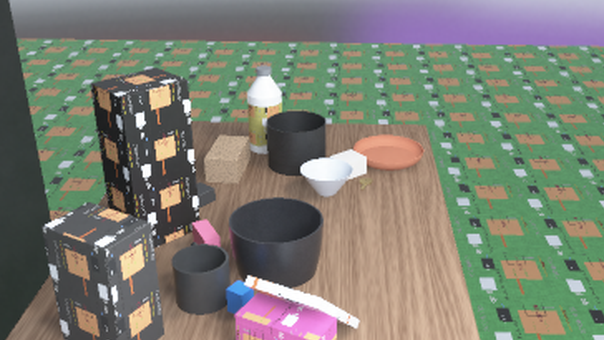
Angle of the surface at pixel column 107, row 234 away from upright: 90 deg
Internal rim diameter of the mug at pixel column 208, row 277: 6.9 cm
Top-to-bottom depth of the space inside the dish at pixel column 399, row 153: 1.9 cm
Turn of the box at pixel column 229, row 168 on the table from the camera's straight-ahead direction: 8 deg
